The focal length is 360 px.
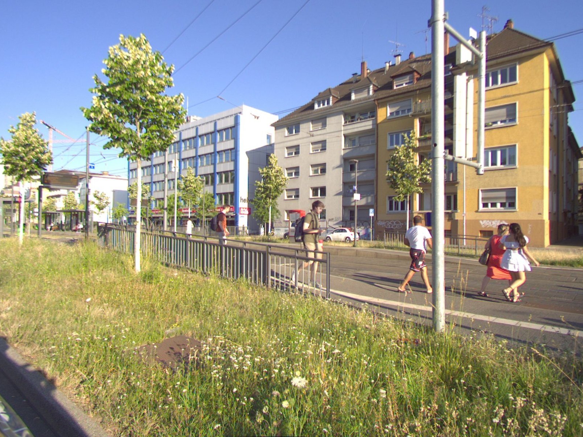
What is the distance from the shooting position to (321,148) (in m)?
44.8

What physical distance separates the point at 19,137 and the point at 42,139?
938 millimetres

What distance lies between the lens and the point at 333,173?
142 ft

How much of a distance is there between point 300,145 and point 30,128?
34719 millimetres

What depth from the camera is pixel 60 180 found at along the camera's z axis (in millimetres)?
18107

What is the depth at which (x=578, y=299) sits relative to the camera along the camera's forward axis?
24.3 feet

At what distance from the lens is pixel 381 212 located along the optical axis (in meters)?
39.4

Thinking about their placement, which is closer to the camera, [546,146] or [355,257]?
[355,257]

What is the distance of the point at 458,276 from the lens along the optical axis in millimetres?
10239

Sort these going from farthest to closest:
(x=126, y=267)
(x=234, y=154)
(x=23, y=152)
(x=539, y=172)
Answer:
1. (x=234, y=154)
2. (x=539, y=172)
3. (x=23, y=152)
4. (x=126, y=267)

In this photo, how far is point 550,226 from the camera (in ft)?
99.6

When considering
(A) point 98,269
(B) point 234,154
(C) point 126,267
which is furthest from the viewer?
(B) point 234,154

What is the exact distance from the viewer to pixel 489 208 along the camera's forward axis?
30.6m

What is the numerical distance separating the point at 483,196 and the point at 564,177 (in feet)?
46.5

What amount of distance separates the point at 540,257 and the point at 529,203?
26.1 metres

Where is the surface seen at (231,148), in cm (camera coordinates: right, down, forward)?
(-918, -1039, 5541)

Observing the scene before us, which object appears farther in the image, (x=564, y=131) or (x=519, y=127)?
(x=564, y=131)

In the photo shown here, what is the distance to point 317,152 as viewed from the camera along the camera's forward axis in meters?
45.2

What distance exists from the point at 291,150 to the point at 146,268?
136 ft

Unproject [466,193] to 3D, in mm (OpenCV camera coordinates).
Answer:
(14891, -2074, 31594)

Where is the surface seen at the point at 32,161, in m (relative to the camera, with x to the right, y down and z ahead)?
(-10.32, -2.23, 14.13)

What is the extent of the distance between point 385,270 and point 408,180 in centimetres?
896

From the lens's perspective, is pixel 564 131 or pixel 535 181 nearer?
pixel 535 181
